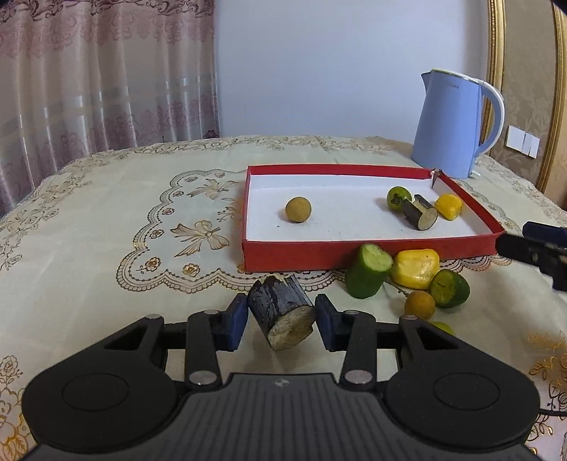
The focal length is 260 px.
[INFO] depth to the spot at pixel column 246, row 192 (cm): 29.8
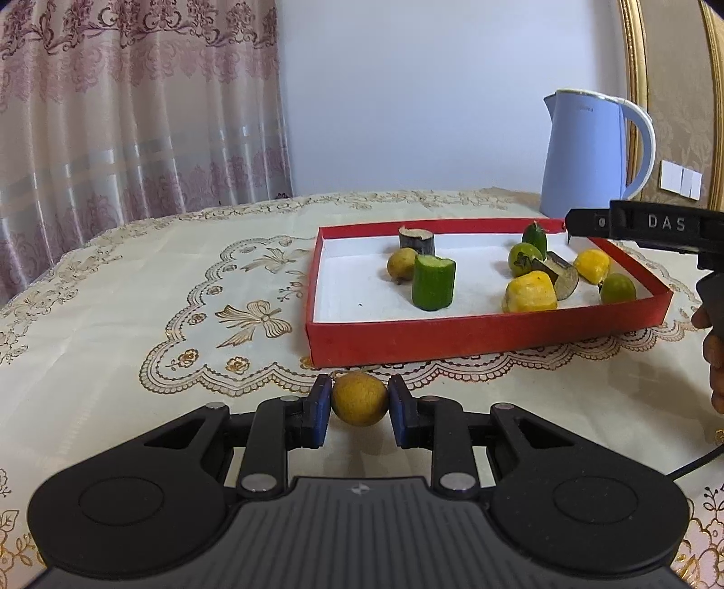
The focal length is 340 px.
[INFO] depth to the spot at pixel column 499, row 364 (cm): 20.7
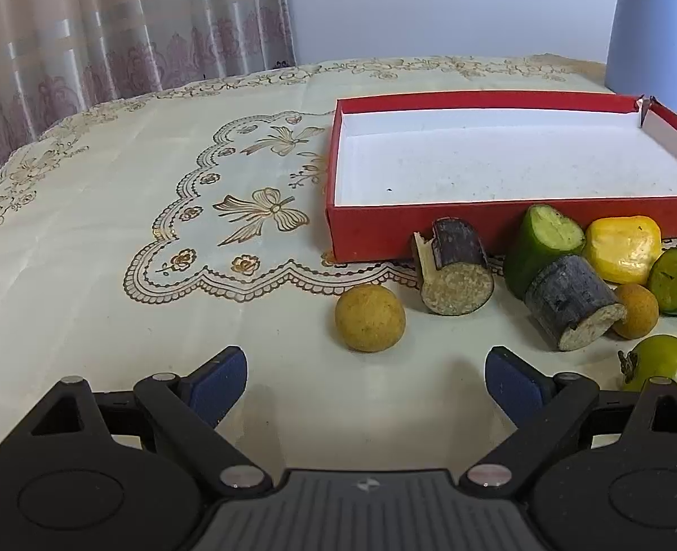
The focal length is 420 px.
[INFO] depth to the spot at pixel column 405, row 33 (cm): 109.2
